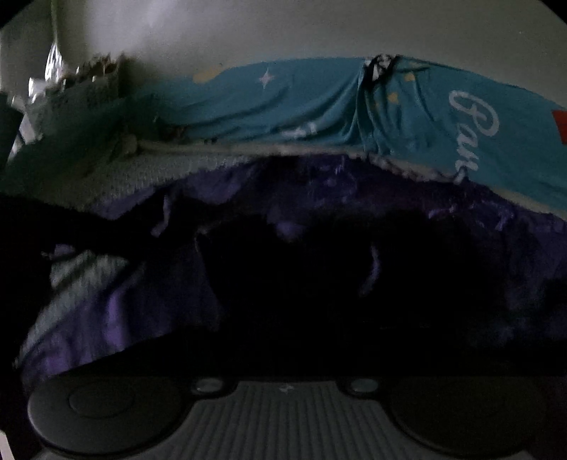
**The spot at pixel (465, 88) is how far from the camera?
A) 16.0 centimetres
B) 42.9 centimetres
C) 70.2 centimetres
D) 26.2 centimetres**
D)

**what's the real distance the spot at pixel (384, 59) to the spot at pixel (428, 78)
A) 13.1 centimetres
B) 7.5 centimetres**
B)

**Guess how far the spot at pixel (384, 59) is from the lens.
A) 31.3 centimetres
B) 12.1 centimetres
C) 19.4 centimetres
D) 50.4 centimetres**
A)

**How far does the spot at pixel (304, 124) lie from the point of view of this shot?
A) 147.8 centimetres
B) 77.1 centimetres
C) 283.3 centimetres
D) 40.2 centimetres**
D)

